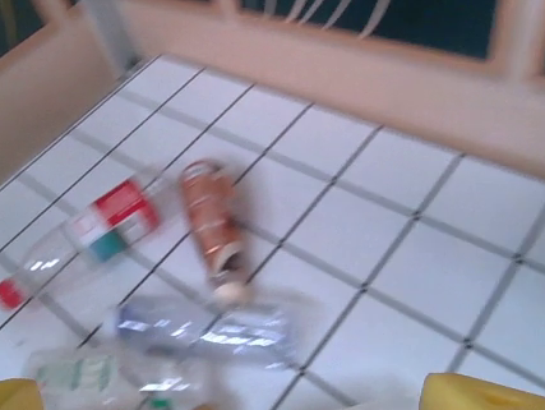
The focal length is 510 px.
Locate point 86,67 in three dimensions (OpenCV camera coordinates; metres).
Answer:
(-0.310, -0.229, 0.814)

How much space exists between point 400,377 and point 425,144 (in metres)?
0.275

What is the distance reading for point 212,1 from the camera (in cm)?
65.6

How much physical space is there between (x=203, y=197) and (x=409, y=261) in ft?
0.697

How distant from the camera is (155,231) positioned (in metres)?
0.577

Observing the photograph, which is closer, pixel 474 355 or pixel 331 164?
pixel 474 355

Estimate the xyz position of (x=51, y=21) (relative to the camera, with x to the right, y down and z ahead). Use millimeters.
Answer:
(-335, -280, 739)

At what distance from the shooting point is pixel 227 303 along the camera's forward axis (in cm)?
49.7

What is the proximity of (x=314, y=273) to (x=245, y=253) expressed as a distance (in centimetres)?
7.8

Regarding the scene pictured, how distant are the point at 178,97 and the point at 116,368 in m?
0.440

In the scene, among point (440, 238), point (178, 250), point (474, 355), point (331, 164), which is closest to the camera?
point (474, 355)

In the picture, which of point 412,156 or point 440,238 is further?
point 412,156

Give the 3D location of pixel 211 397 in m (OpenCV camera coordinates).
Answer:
(-0.055, 0.172, 0.442)

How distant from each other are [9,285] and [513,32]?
0.538 m

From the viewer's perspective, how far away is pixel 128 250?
56.5cm

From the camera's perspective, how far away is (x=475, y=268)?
483mm

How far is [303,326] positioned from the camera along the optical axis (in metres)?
0.474

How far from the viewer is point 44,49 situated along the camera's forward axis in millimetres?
744

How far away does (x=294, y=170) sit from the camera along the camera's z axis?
60.2 centimetres

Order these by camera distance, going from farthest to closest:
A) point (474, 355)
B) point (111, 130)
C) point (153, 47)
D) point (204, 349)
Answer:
1. point (153, 47)
2. point (111, 130)
3. point (204, 349)
4. point (474, 355)

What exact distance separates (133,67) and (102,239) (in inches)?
17.70

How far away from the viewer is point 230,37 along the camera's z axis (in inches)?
26.93
